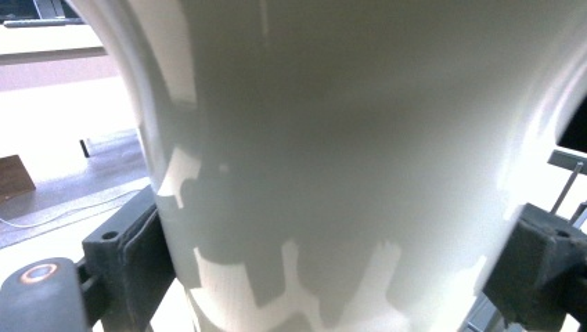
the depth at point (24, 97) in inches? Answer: Roughly 44.5 inches.
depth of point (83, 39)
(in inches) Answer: Somewhere near 45.4 inches.
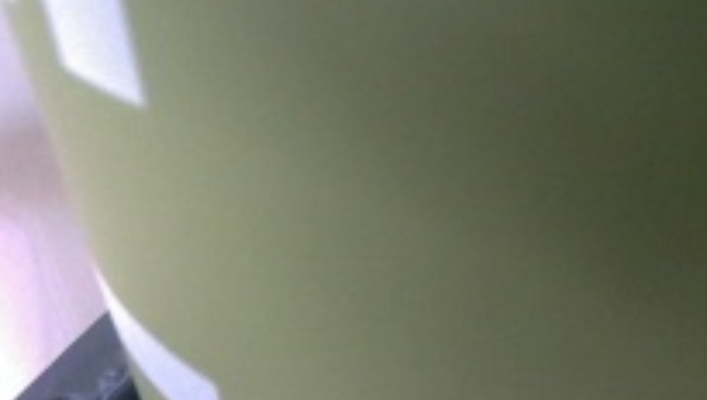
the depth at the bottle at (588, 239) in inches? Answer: Roughly 1.4 inches.
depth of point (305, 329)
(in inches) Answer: Somewhere near 1.8 inches.
